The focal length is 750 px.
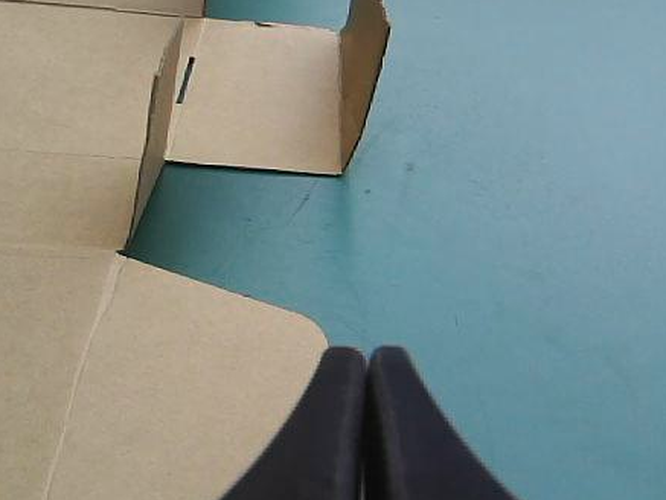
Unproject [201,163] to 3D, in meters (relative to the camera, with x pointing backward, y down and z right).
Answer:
(-0.434, -0.050, -0.075)

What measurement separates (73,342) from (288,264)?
0.351 ft

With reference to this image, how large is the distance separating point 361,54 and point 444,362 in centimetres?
20.2

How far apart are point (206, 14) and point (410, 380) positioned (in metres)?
0.518

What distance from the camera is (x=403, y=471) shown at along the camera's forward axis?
0.276ft

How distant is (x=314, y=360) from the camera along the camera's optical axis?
13.31 inches

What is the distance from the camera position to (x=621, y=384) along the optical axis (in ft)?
1.134

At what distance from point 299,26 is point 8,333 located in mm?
335

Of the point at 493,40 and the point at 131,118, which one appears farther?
the point at 493,40

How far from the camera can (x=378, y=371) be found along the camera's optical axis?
0.109 meters

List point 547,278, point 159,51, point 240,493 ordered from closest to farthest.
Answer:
point 240,493 → point 547,278 → point 159,51

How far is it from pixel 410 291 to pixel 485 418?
0.251 ft

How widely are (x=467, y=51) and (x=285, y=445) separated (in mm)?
524

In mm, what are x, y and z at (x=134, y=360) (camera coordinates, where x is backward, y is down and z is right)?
(-328, 47, -84)

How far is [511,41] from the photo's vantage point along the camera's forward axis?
0.589 metres

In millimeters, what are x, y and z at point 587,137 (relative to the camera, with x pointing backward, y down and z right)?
(-496, -75, 170)

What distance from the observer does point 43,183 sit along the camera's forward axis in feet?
1.334

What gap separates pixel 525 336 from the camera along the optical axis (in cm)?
36.2

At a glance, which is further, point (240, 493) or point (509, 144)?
point (509, 144)

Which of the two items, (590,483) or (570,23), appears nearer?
(590,483)

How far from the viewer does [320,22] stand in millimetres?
582

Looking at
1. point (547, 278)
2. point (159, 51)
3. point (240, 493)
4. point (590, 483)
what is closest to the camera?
point (240, 493)

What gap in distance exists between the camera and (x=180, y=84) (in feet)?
1.623
